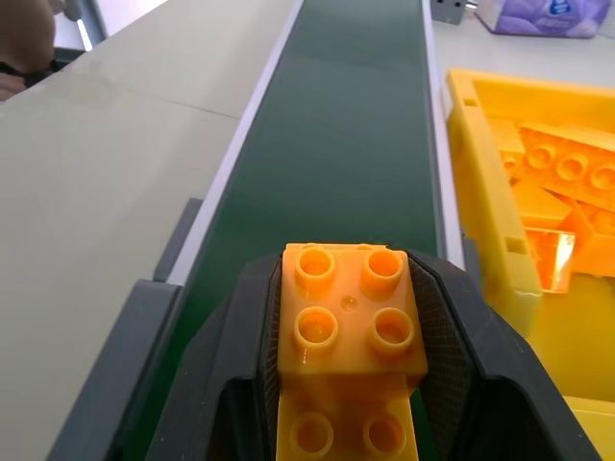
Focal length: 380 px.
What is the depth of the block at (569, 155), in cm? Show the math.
True size ~ 3.5 cm
Opposite edges: (562, 194), (575, 128)
Size in pixels = sqrt((575 - 562)**2 + (194 - 128)**2) = 67 px
Distance = focal length * true size / size in pixels = 380 * 3.5 / 67 = 19.9 cm
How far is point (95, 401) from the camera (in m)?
0.091
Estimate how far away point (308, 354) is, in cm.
7.8
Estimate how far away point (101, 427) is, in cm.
8.7
